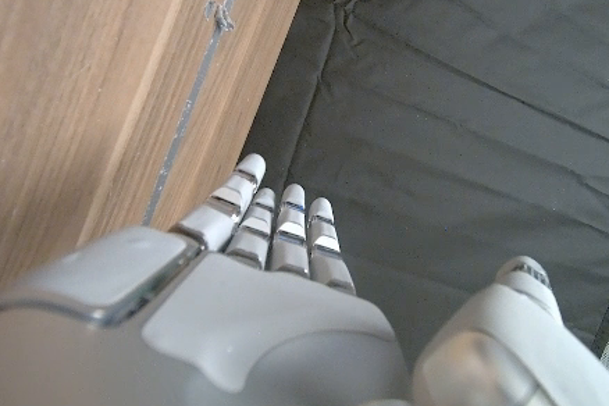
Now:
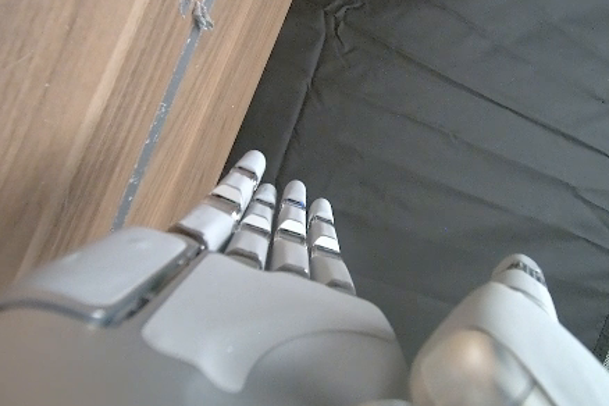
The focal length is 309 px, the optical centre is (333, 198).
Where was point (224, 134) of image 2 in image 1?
[239, 127]
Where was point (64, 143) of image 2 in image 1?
[110, 140]
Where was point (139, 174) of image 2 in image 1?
[168, 166]
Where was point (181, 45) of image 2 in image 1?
[205, 46]
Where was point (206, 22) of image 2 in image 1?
[227, 24]
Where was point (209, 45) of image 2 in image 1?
[228, 44]
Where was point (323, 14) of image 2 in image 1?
[333, 7]
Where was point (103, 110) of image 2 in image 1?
[141, 109]
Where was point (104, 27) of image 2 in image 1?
[144, 36]
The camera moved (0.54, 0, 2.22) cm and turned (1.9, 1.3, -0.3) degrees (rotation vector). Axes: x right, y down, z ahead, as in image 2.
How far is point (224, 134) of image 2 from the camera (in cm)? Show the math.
Same point in image 1: (239, 127)
Lens distortion: small
With the camera's turn undone = (239, 127) rotated by (-1.9, -1.3, 0.3) degrees = (232, 137)
Shift in x = 232 - 224 = 8 px, too small to triangulate
Depth by eye ≈ 46.1 cm
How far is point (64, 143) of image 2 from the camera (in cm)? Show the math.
Same point in image 1: (110, 140)
Lens distortion: small
With the camera's turn undone = (110, 140) rotated by (-1.9, -1.3, 0.3) degrees = (101, 148)
Shift in x = 101 - 64 = 37 px
Pixels from centre = 101 - 333 = -232 px
Depth = (focal length · move right - pixels from centre · move ahead) / shift = (309 · 0.54 - (-232) · 2.22) / 37 = (166.86 - (-515.04)) / 37 = 681.9 / 37 = 18.4 cm
